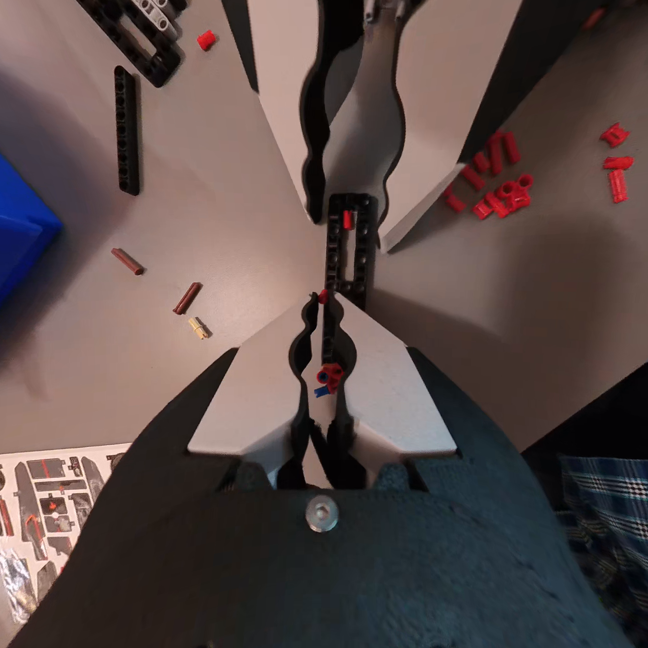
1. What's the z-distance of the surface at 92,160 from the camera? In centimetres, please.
The camera is 17.9 centimetres from the surface at 92,160.
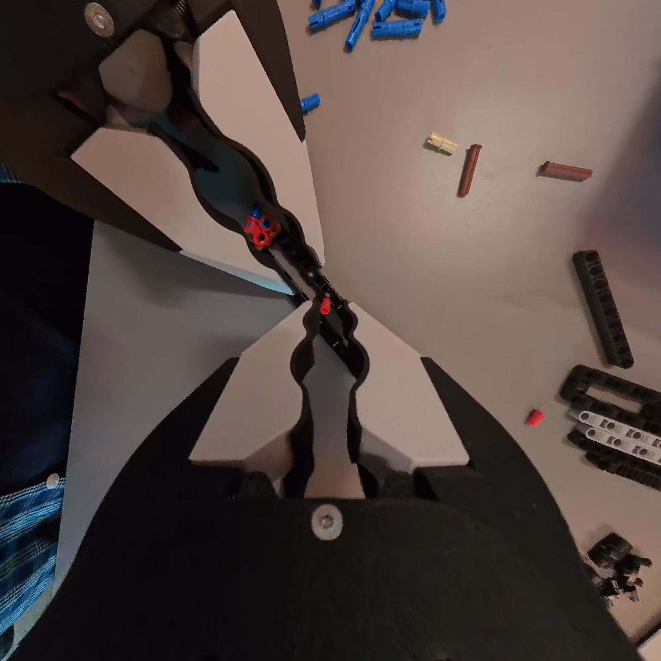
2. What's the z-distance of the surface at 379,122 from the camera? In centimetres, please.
The camera is 15.0 centimetres from the surface at 379,122.
